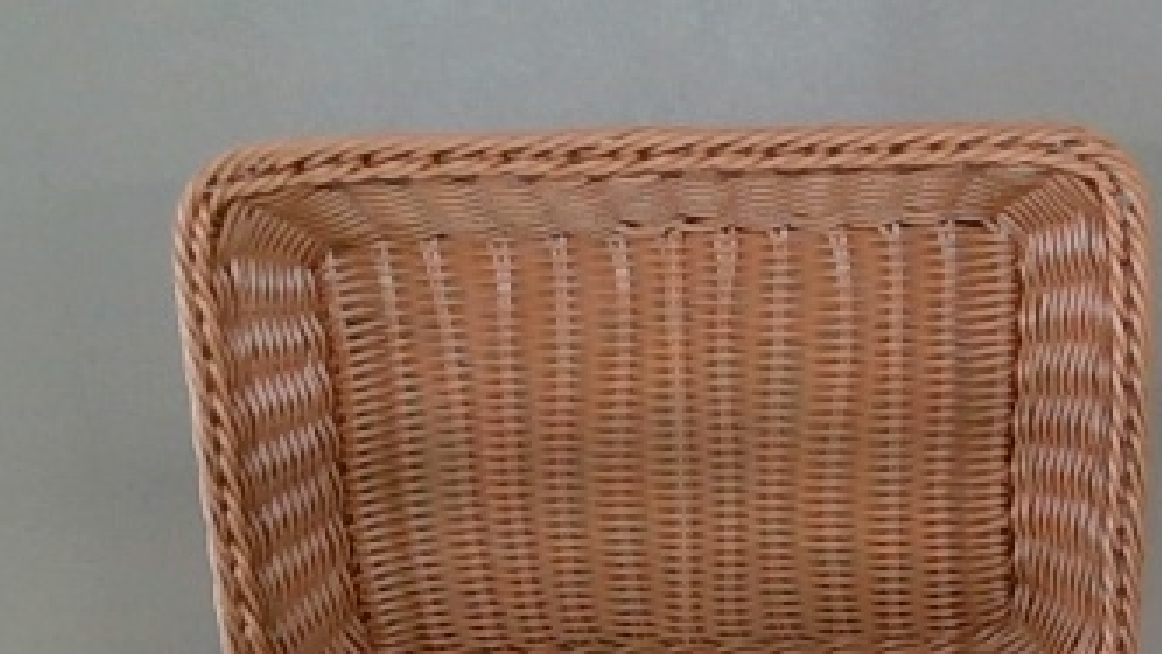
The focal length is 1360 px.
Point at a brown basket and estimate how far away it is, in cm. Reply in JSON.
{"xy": [638, 456], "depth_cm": 54.9}
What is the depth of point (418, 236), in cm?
52.0
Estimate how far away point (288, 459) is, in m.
0.514
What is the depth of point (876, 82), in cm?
52.4
